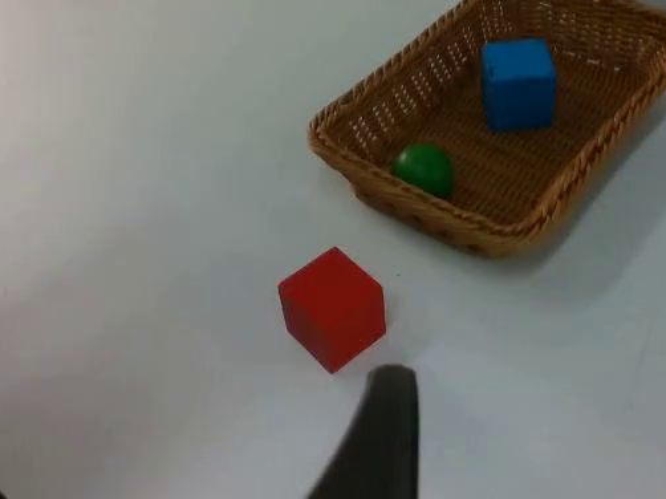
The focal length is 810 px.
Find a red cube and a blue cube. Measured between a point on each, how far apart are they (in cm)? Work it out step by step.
Red cube: pixel (332, 300), depth ≈ 49.1 cm
Blue cube: pixel (518, 74), depth ≈ 60.1 cm
Offset across the image ≈ 20.3 cm
Depth offset = 60.1 - 49.1 = 11.0 cm
Straight-line distance = sqrt(offset across the image^2 + depth offset^2) = sqrt(20.3^2 + 11.0^2) = 23.1 cm
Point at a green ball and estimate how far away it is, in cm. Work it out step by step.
Position in the image: (423, 166)
Edges: (401, 154), (451, 179)
Size in pixels = sqrt((451 - 401)^2 + (179 - 154)^2) = 56 px
True size ≈ 3.9 cm
Distance from the camera = focal length * true size / size in pixels = 810 * 3.9 / 56 = 56.4 cm
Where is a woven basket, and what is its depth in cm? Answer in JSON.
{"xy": [621, 48], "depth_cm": 67.5}
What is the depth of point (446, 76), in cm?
67.4
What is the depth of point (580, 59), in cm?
70.0
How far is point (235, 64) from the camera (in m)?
0.75
